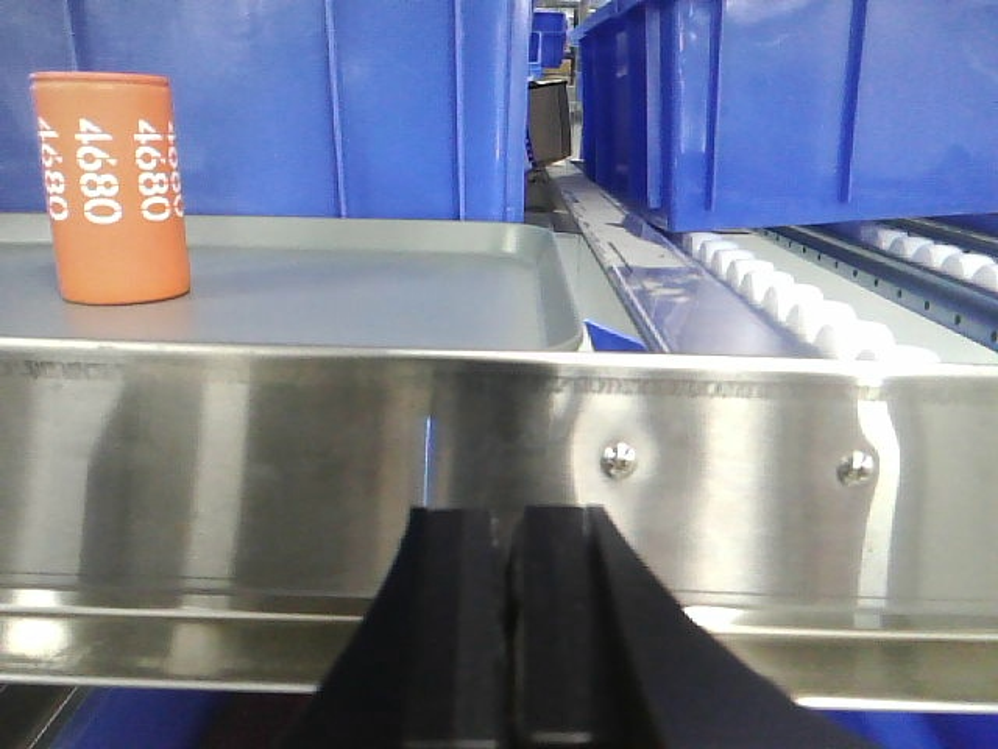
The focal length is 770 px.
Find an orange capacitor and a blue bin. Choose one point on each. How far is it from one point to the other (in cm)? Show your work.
Orange capacitor: at (105, 124), depth ≈ 27.3 cm
Blue bin: at (746, 113), depth ≈ 54.9 cm
Gap across the image ≈ 32.6 cm
Depth gap = 54.9 − 27.3 = 27.6 cm
Total distance = √(gap across the image² + depth gap²) = √(32.6² + 27.6²) = 42.7 cm
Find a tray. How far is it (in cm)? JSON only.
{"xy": [297, 281], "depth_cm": 34.8}
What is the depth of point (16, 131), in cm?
42.6
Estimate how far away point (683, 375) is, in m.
0.189
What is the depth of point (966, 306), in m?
0.445
